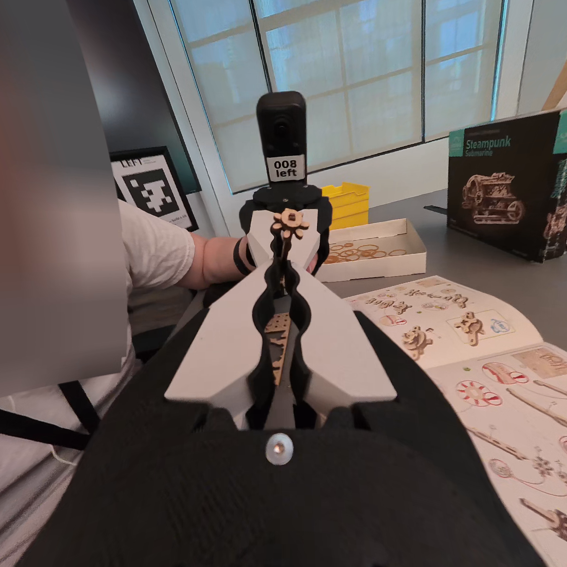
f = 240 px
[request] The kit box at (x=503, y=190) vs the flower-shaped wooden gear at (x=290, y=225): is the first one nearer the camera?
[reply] No
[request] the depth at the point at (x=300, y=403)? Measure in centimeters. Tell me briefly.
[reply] Relative to the camera, the point at (x=300, y=403) sits at a depth of 21.6 centimeters.
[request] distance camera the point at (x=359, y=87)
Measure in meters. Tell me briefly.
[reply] The point at (x=359, y=87) has a depth from the camera of 2.463 meters.
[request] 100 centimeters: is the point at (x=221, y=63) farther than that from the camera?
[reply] Yes
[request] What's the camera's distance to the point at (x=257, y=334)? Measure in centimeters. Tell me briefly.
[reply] In this image, the depth of the point at (x=257, y=334) is roughly 8.4 centimeters.
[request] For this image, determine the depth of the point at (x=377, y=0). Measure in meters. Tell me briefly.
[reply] The range from the camera to the point at (x=377, y=0) is 2.186 meters.
